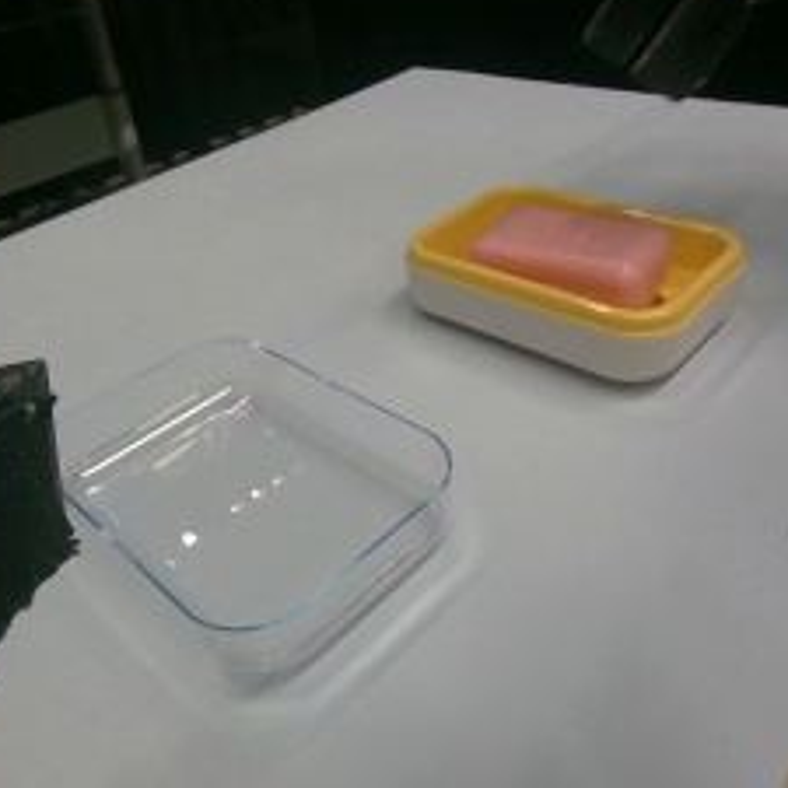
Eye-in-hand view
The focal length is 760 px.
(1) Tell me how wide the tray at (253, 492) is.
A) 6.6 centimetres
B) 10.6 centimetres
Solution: B)
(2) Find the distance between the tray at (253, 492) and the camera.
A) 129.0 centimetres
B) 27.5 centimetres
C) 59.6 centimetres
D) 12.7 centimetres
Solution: B)
